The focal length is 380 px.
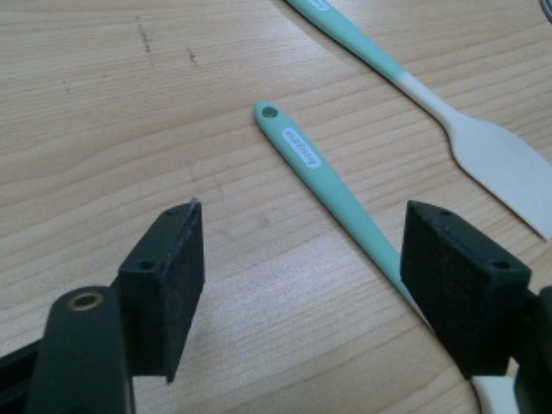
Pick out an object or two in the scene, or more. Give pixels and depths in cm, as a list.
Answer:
- brush (330, 195): 16.1 cm
- spatula (451, 111): 19.6 cm

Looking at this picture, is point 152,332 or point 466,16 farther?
point 466,16

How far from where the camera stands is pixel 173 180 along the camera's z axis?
0.16 meters

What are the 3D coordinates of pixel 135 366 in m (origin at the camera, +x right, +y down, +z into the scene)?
(-0.027, 0.031, 0.071)

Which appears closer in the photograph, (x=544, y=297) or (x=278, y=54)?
(x=544, y=297)

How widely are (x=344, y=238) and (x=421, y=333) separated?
1.84 inches

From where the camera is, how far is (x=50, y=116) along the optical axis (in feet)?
0.55

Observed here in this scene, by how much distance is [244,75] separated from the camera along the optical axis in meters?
0.20

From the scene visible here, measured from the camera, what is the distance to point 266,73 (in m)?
0.20

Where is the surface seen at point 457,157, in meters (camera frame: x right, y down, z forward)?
(0.088, -0.024, 0.185)

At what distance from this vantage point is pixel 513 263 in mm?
71

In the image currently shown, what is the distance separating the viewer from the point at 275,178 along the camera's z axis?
0.552 feet

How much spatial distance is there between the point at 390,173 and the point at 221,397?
120 mm

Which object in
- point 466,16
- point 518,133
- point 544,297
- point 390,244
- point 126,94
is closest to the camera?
point 544,297

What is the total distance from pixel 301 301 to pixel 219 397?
0.146ft

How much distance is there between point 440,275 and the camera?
86mm

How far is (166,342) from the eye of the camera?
0.231 feet

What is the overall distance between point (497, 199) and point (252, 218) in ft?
0.38
